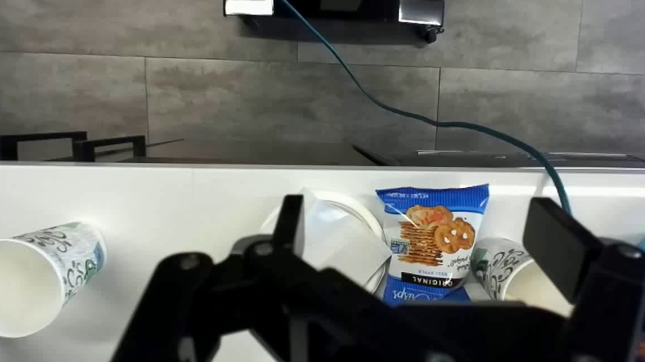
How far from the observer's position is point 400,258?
447 millimetres

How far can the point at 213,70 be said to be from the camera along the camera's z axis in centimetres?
127.9

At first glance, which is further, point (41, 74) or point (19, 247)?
point (41, 74)

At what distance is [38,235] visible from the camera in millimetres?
385

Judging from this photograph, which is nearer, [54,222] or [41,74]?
[54,222]

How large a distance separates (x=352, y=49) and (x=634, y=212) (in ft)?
3.094

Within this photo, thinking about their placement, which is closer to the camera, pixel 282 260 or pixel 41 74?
pixel 282 260

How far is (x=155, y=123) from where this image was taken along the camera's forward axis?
4.262 ft

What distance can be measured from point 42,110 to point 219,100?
0.528 m

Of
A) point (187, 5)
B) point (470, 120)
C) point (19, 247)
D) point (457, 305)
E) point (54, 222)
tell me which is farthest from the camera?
point (470, 120)

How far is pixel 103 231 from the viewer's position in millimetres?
473

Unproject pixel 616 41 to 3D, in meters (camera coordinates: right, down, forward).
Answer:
(0.956, -0.456, 1.300)

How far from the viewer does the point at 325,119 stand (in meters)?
1.313

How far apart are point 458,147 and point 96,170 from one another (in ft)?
3.703

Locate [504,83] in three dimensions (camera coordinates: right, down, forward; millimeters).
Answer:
(589, -317, 1309)

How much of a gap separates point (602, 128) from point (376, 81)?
2.553 feet

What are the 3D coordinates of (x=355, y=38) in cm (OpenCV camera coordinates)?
(10.1, -44.2, 126.4)

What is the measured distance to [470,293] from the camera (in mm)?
495

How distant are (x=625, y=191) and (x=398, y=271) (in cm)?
30.2

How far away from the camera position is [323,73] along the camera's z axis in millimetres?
1288

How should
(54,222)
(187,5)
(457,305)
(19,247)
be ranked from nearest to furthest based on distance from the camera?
(457,305) → (19,247) → (54,222) → (187,5)

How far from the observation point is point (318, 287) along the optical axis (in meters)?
0.092

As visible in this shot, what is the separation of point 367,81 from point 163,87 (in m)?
0.632
